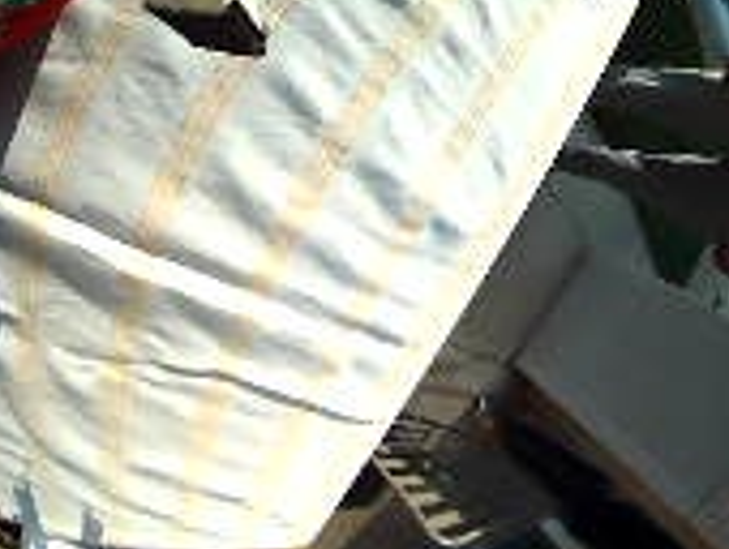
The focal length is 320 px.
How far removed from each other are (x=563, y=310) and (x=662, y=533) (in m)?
1.275

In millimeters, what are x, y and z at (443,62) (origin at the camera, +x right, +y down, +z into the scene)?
(42, -128, 170)

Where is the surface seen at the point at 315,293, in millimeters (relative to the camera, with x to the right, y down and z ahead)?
(-30, 12, 199)

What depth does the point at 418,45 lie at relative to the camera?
0.529 ft

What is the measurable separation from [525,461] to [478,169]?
6.383 ft

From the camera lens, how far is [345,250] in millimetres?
196

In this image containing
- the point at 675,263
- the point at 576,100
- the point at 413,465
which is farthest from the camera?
the point at 675,263

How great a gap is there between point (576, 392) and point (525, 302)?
53.0 centimetres

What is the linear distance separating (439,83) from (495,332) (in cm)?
147.4

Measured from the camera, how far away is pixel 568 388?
4.429ft

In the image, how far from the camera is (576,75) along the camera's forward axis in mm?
203

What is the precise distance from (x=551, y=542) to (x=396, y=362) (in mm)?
5441

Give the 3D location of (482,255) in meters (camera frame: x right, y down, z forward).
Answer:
(0.090, -0.016, 0.239)

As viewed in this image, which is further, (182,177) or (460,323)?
(460,323)

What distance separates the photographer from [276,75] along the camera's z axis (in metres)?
0.146

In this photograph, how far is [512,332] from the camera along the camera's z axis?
152.3 centimetres

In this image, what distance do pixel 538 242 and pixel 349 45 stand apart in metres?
1.438

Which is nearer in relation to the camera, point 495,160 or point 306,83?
point 306,83

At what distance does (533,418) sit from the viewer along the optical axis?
5.384 feet

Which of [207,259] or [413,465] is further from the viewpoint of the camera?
[413,465]

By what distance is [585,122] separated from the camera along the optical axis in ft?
3.529

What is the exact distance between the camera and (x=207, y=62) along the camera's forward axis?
13.2 centimetres

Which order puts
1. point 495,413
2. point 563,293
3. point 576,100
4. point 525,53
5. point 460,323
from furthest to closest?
point 495,413 > point 563,293 > point 460,323 > point 576,100 > point 525,53
